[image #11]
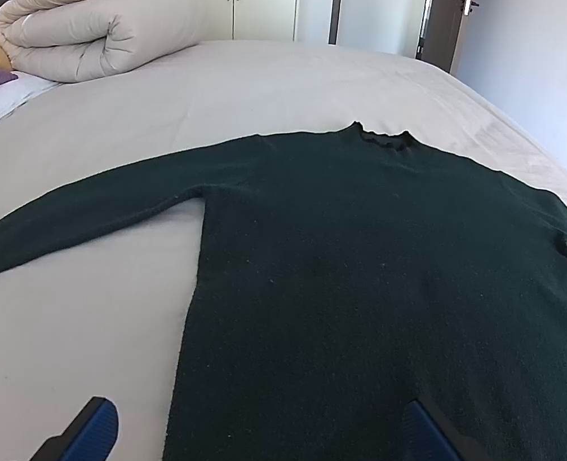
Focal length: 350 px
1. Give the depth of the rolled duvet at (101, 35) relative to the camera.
793 mm
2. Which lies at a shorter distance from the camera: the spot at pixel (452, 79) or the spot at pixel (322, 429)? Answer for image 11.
The spot at pixel (322, 429)
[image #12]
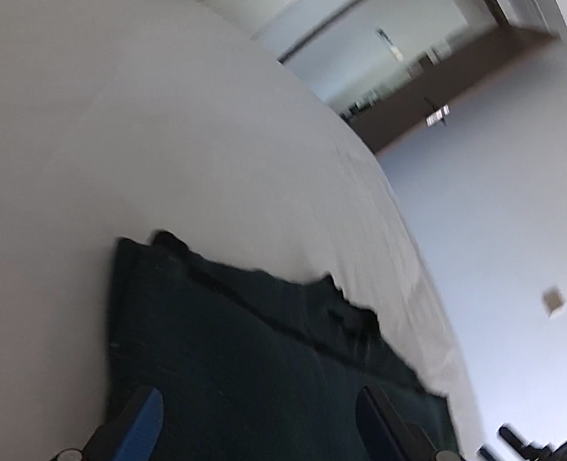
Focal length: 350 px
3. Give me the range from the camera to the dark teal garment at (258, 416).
177 mm
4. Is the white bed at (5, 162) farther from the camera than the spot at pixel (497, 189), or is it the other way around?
The spot at pixel (497, 189)
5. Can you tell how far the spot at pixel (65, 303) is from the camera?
145 mm
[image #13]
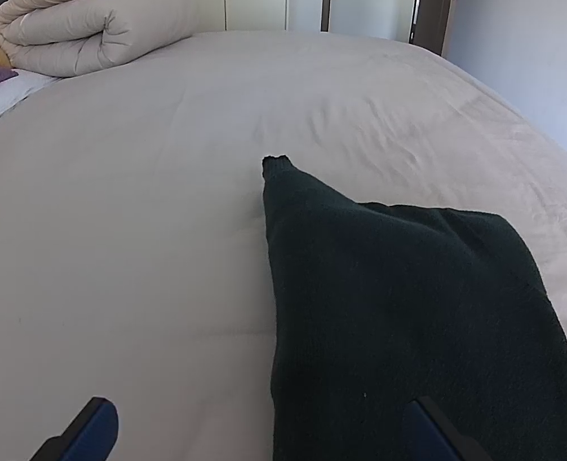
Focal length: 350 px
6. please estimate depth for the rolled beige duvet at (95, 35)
842 mm
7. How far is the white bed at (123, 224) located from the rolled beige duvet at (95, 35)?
924 mm
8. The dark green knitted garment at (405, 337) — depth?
190 mm
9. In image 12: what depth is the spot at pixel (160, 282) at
182 mm
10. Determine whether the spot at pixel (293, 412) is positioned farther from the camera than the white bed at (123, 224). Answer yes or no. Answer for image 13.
No
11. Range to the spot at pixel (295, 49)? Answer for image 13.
906 mm
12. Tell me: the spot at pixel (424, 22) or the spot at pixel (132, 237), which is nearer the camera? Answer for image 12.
The spot at pixel (132, 237)
